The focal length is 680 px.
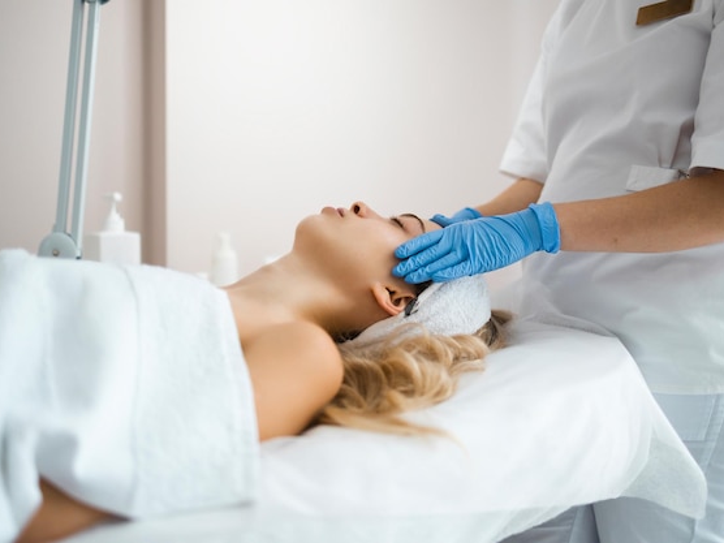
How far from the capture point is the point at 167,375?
768 millimetres

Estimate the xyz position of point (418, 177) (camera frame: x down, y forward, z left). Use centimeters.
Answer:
(-36, 265, -22)

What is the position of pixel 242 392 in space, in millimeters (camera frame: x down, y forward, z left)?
(132, 746, 130)

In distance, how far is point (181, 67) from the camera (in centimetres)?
217

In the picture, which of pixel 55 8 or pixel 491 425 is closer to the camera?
pixel 491 425

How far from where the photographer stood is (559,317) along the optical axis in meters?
1.33

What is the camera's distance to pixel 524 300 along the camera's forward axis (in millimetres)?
1479

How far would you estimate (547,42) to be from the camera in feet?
5.21

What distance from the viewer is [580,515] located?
1.29 meters

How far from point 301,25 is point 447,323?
1.53 meters

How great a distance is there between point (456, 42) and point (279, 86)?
2.56 feet

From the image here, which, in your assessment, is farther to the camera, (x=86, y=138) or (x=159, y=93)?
(x=159, y=93)

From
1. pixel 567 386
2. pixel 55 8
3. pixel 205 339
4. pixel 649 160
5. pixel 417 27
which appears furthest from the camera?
pixel 417 27

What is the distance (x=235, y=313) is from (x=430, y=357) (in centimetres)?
32

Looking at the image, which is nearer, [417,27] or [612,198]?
[612,198]

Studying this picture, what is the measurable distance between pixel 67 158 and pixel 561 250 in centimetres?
92

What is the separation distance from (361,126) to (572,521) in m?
1.62

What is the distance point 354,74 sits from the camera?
97.1 inches

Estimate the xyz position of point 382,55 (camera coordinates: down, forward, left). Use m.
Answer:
(-0.80, 2.52, -0.07)

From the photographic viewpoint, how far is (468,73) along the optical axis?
2699mm

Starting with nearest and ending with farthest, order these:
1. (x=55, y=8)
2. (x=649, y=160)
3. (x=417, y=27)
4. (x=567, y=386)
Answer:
(x=567, y=386) < (x=649, y=160) < (x=55, y=8) < (x=417, y=27)

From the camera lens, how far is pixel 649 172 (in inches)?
47.3

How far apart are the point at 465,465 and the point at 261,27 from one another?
73.3 inches
